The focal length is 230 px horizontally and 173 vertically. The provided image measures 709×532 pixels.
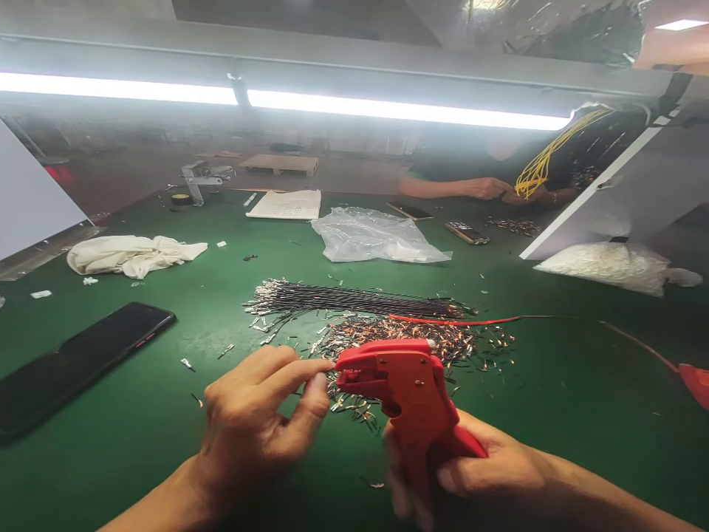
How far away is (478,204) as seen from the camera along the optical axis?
854 millimetres

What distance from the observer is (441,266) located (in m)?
0.500

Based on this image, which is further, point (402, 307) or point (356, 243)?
point (356, 243)

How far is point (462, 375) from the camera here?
292 mm

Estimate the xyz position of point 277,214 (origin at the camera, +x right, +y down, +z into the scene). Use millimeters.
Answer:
(-208, -186, 612)

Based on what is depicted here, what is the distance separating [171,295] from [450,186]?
2.751 feet

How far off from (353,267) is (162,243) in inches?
13.95

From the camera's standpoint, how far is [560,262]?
502mm

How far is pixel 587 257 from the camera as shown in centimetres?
47.8

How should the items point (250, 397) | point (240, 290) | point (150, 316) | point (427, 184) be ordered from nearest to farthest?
point (250, 397) → point (150, 316) → point (240, 290) → point (427, 184)

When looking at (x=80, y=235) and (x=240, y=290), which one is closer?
(x=240, y=290)

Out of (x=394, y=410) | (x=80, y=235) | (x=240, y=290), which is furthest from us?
(x=80, y=235)

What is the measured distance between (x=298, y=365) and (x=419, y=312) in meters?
0.244

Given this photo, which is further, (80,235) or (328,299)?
(80,235)

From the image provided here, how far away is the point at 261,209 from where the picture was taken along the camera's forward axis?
0.627 metres

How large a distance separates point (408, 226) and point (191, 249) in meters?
0.501

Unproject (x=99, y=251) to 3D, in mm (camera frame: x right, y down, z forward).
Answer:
(-407, -32, 344)

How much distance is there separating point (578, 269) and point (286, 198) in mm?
755

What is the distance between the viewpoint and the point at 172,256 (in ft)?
1.290

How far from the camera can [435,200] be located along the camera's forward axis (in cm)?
88.8

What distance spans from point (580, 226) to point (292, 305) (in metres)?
0.583

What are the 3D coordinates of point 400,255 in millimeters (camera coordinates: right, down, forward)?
(92, -29, 477)

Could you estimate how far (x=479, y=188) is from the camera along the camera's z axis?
0.741 metres
